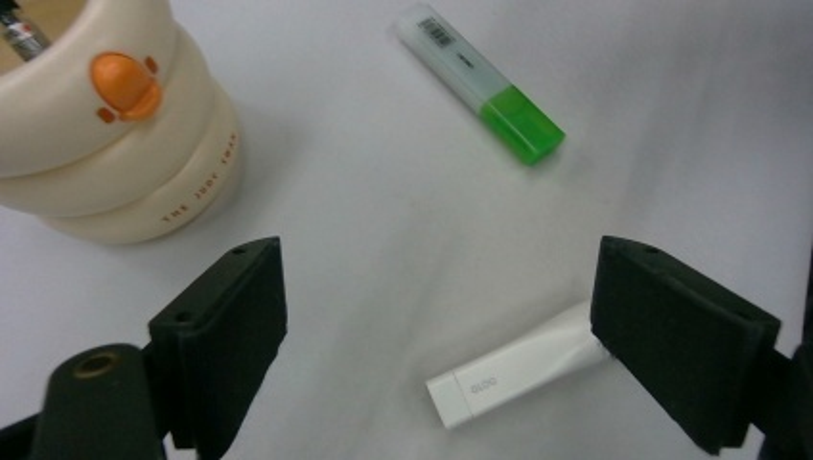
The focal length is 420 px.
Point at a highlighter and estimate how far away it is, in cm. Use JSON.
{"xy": [503, 108], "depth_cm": 20.9}
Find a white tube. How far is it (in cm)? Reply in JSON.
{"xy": [560, 349], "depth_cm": 16.9}
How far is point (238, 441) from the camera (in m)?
0.170
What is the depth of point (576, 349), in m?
0.169
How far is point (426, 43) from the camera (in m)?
0.230
